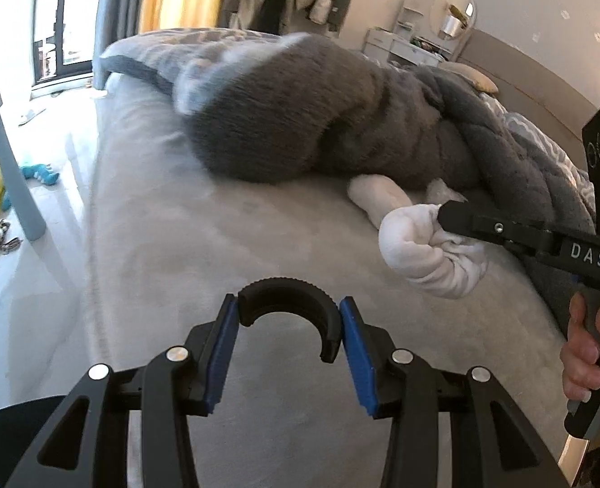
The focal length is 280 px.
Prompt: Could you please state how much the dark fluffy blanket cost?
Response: The price of the blanket cannot be determined from the photograph.

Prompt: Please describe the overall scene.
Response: The scene is a bedroom in which a bed with a light grey surface carries a heap of dark grey, fluffy bedding. In the foreground, a gripper with blue-faced fingers holds a curved black item, while a second black gripping tool at the right holds a bunched white cloth. A glossy pale floor and a bright opening are visible on the left.

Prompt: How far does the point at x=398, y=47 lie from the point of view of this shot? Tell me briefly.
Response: About 167 cm from the camera.

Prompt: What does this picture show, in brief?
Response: The picture shows two gripping tools over a grey bed, one holding a curved black piece and the other holding a white fabric item.

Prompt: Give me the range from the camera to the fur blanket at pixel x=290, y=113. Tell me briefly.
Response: It's roughly 19 cm from the lens.

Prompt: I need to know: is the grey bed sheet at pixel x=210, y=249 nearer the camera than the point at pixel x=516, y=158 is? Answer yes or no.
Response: yes

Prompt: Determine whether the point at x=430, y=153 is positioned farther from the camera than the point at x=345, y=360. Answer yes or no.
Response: yes

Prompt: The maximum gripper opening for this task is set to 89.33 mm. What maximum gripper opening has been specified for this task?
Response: The specified maximum gripper opening is 89.33 mm.

